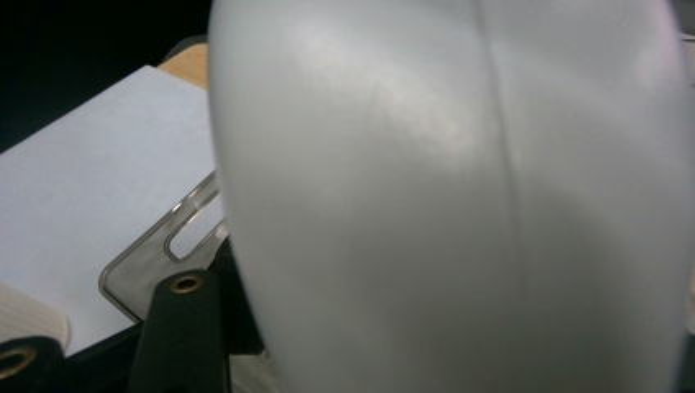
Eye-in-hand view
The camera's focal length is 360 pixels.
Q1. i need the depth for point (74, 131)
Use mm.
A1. Maybe 359 millimetres.

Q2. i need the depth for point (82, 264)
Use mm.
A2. Maybe 270 millimetres.

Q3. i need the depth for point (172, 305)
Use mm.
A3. Maybe 65 millimetres.

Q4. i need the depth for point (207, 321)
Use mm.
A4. Maybe 61 millimetres.

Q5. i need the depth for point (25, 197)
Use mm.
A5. Maybe 309 millimetres.

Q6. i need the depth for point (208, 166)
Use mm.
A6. Maybe 327 millimetres.

